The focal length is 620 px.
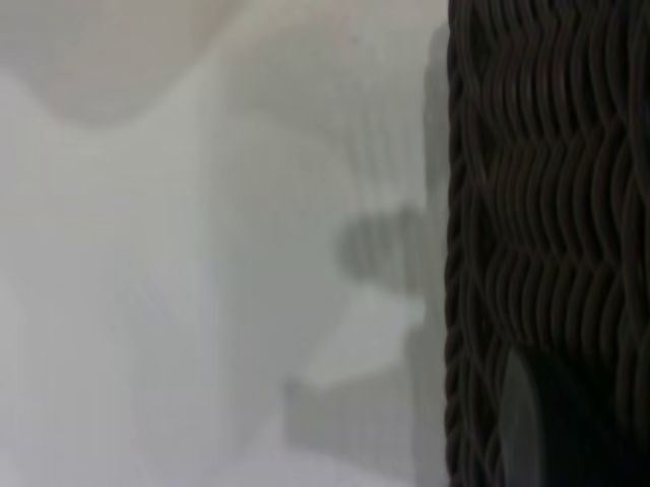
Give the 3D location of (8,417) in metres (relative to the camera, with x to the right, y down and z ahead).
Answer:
(-0.139, 0.072, 0.270)

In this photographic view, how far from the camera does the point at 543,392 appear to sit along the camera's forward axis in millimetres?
106

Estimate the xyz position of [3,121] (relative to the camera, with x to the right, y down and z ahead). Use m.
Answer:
(-0.138, -0.055, 0.264)

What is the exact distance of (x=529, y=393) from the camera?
108 millimetres

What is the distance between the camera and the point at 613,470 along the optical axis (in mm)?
86

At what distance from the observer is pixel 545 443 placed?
9.2 cm

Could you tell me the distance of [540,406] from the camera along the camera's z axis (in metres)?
0.10

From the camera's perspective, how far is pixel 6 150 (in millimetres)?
265

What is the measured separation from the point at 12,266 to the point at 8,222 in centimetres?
1.9

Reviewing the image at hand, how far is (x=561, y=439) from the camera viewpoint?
9.3 centimetres

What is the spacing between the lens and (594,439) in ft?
0.31

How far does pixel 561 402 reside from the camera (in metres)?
0.10

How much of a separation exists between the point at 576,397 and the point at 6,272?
24.2cm

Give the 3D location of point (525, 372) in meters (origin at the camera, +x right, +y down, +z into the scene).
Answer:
(0.035, 0.022, 0.115)
